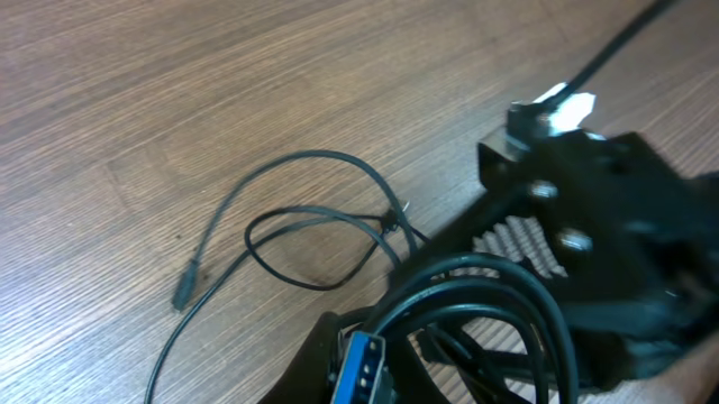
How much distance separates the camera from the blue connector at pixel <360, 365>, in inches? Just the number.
2.8
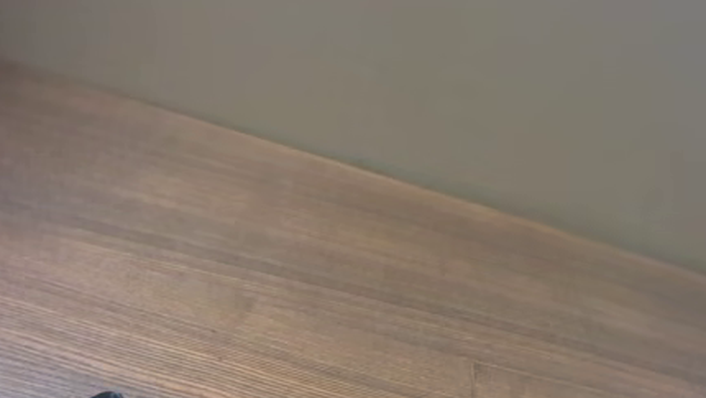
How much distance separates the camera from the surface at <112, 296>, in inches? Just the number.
13.6
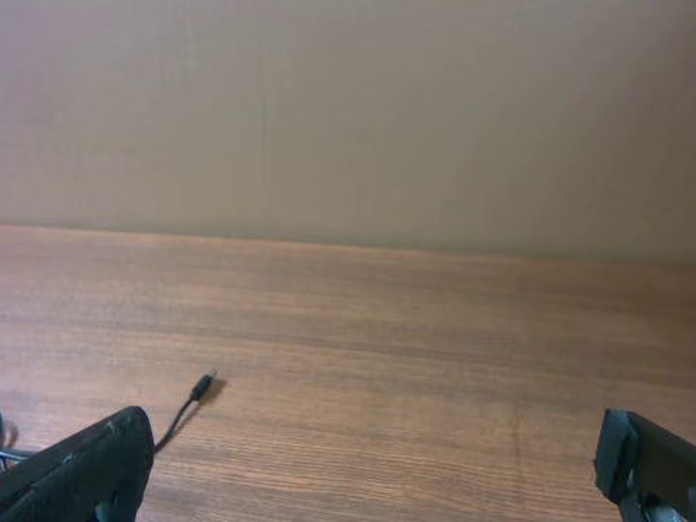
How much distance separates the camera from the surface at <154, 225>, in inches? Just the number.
27.5
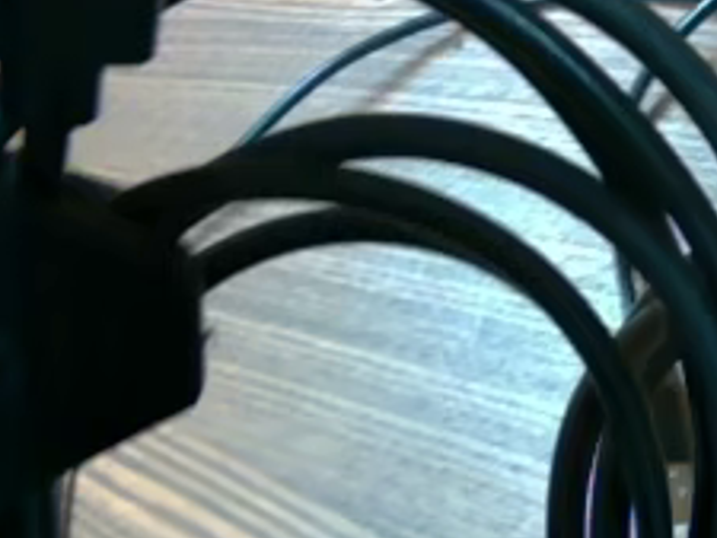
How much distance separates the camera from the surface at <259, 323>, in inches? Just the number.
11.0
